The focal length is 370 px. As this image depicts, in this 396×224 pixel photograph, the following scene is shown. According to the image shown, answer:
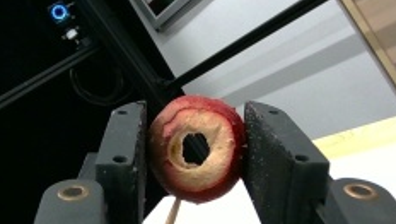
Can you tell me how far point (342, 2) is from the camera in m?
1.45

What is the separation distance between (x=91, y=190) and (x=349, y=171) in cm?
34.5

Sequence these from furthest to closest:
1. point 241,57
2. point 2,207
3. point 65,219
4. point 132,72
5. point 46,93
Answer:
point 241,57
point 132,72
point 46,93
point 2,207
point 65,219

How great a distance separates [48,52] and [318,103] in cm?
115.4

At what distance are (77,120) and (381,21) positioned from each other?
123.1 centimetres

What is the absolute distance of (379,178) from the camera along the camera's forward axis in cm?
33.1

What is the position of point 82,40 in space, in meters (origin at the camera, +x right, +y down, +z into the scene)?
(-0.498, -0.309, 1.560)

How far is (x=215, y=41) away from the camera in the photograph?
5.615 feet

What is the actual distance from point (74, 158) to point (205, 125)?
143.3 centimetres

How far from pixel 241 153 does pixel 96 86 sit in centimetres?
153.5

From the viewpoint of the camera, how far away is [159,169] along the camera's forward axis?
0.354ft

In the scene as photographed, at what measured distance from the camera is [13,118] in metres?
1.28

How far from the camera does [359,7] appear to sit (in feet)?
4.78

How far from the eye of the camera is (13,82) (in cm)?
131.6

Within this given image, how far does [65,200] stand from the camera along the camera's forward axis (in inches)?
2.59

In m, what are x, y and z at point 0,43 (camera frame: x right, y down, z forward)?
(-0.735, -0.255, 1.320)

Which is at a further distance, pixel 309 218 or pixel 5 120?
pixel 5 120

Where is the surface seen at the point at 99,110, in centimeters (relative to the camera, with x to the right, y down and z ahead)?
(-42.2, -0.8, 155.7)

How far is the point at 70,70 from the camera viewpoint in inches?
58.56

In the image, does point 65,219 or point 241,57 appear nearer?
point 65,219

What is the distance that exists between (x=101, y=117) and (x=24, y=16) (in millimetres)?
505

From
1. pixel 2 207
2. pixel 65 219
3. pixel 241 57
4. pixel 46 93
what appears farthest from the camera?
pixel 241 57

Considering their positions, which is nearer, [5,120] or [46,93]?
[5,120]
